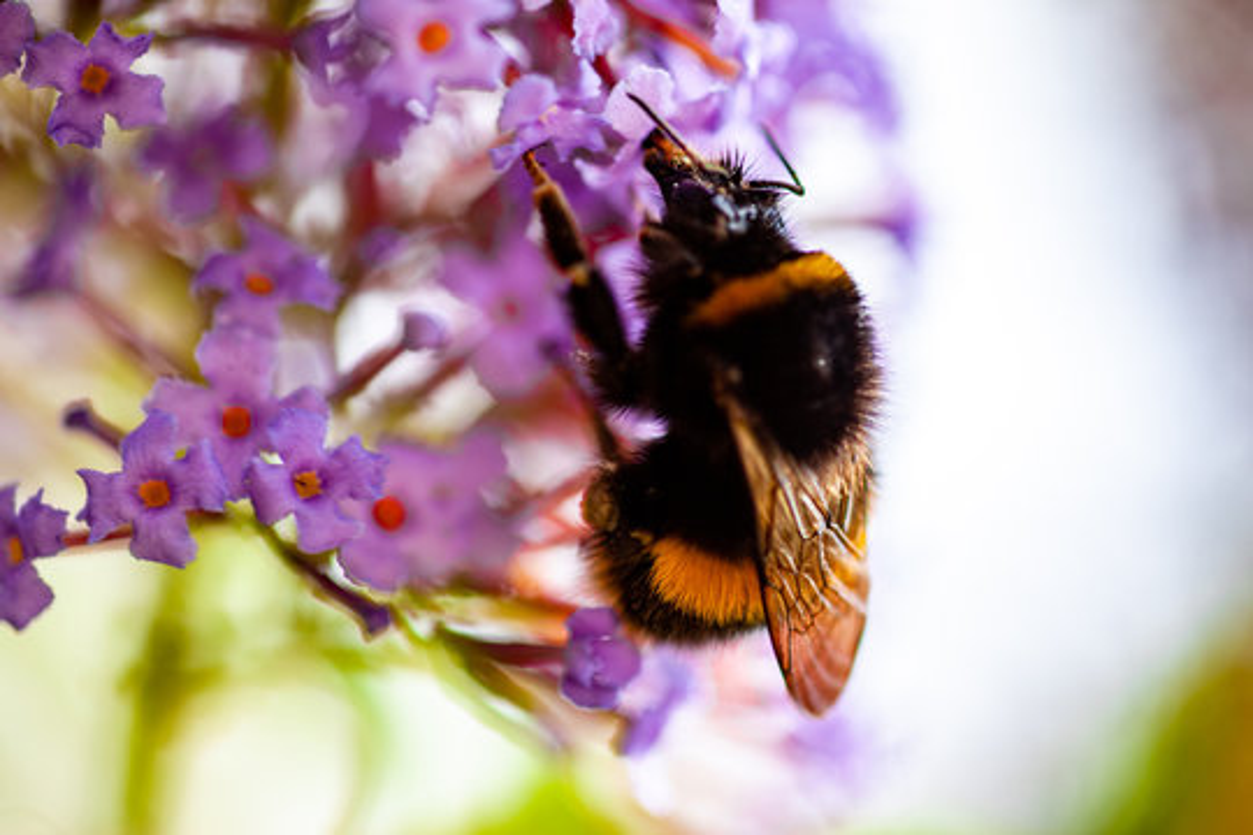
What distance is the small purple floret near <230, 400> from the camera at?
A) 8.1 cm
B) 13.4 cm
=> A) 8.1 cm
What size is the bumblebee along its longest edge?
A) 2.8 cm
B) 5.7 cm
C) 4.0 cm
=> A) 2.8 cm
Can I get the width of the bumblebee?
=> 1.2 cm
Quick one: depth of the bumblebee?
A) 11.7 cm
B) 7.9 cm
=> B) 7.9 cm
